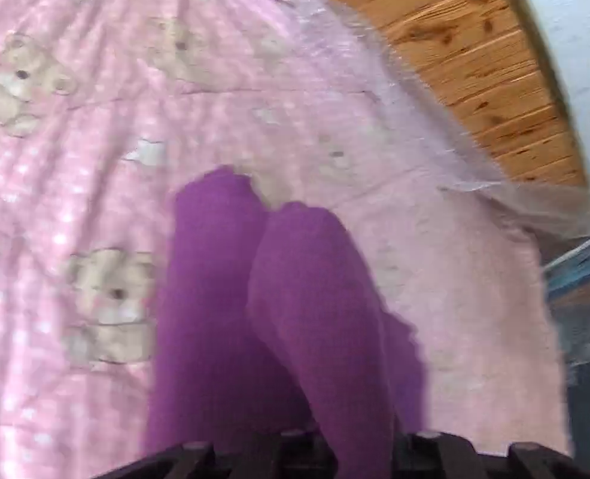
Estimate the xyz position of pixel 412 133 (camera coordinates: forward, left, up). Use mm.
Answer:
(577, -153, 147)

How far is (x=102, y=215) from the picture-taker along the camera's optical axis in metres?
0.202

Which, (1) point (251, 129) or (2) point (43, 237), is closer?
(2) point (43, 237)

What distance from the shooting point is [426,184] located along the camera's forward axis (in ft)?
1.906

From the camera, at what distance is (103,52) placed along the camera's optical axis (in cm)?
23.2

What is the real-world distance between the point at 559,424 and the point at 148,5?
3.455 feet

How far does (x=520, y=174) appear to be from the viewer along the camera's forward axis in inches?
30.70

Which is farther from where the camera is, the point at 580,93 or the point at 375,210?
the point at 580,93

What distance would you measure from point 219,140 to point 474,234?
539mm

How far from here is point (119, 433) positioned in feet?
0.543

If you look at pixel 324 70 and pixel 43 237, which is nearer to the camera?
pixel 43 237

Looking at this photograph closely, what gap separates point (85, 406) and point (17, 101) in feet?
0.478

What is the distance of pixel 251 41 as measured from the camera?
361 mm

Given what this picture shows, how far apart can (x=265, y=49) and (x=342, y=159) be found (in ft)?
0.413

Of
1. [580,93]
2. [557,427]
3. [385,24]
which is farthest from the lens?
[557,427]

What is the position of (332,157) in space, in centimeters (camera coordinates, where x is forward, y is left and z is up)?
(39.7, -3.2, 7.4)

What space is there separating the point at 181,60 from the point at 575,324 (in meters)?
1.309

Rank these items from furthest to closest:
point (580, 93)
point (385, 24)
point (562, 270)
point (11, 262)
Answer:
point (562, 270) > point (580, 93) > point (385, 24) > point (11, 262)

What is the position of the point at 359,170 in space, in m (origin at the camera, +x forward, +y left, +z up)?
(0.432, -0.062, 0.069)

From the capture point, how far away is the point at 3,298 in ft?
0.492

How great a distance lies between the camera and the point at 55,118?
19.6cm

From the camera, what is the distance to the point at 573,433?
5.371 ft

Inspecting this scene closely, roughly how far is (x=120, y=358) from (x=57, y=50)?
6.63 inches
